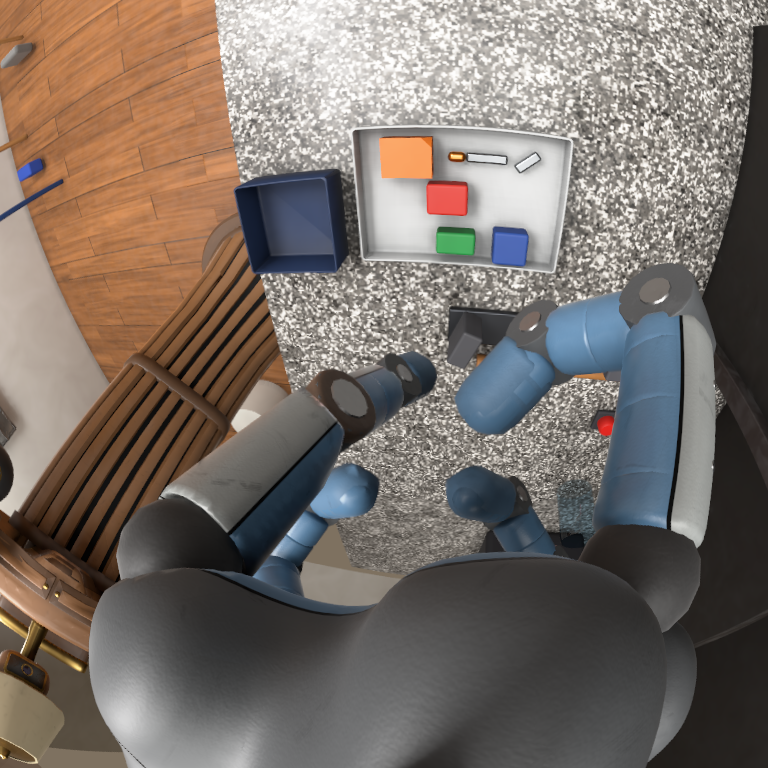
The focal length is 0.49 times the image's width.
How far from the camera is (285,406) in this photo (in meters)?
0.089

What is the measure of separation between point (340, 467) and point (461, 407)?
61mm

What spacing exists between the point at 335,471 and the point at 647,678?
0.133 meters

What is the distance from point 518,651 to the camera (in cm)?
2.3

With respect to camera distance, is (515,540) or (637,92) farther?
(637,92)

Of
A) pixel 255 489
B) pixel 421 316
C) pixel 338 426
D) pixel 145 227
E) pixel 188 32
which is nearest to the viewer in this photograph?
pixel 255 489

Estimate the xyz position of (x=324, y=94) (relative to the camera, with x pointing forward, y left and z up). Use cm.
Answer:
(36.0, 7.4, 35.8)

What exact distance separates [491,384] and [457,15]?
449 millimetres

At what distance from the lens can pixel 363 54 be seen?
0.319 metres

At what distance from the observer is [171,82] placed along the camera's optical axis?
1.004 metres

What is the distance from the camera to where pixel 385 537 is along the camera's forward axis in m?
1.128

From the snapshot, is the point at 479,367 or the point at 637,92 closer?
the point at 479,367

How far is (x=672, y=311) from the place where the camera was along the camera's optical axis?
0.204 feet

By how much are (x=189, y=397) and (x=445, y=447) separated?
68.6cm

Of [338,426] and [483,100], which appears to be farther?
[483,100]

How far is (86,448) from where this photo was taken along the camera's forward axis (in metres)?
0.678

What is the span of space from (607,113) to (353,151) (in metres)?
0.317

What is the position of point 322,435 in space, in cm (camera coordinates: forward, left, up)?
(8.6, 1.4, -1.2)

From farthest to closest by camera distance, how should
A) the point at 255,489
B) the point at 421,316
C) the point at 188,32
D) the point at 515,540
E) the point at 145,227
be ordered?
the point at 145,227
the point at 188,32
the point at 421,316
the point at 515,540
the point at 255,489

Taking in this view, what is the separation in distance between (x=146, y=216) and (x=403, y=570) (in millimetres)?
2010

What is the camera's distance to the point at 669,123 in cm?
28.3

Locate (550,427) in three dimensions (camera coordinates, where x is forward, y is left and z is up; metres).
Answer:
(0.669, -0.322, -0.084)

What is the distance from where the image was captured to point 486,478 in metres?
0.138
